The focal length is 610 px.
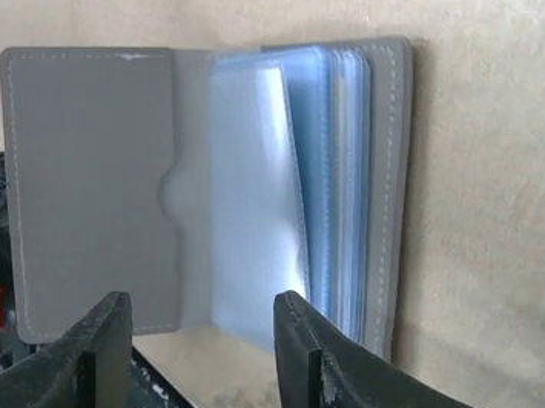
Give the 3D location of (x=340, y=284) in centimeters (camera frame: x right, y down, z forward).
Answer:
(1.9, 2.4, 17.9)

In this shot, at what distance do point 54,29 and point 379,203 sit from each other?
0.24 meters

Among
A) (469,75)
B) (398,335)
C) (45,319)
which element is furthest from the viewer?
(45,319)

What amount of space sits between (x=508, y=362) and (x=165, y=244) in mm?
121

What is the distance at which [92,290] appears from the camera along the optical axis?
213 mm

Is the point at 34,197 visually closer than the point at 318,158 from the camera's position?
No

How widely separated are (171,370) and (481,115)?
0.643 feet

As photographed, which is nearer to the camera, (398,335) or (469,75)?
(469,75)

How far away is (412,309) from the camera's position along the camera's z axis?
0.578 feet

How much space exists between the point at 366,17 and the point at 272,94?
0.109 feet

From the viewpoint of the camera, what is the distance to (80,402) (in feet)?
0.28

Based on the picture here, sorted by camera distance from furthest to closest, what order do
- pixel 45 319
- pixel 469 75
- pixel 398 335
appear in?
pixel 45 319 → pixel 398 335 → pixel 469 75

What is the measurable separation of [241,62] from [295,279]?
2.84 inches

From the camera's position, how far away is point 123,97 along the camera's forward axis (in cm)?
20.7

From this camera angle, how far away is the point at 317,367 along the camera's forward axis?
0.315ft

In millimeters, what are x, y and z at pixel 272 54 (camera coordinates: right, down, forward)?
(0, -45, 187)

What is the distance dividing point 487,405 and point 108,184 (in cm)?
13.8

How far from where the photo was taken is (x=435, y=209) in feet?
0.55

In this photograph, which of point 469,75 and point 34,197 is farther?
point 34,197

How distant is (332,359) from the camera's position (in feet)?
0.32

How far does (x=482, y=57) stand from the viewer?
15.1 centimetres

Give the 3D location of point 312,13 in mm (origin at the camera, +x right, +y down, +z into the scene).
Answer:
(12, -58, 189)

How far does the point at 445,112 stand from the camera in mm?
160
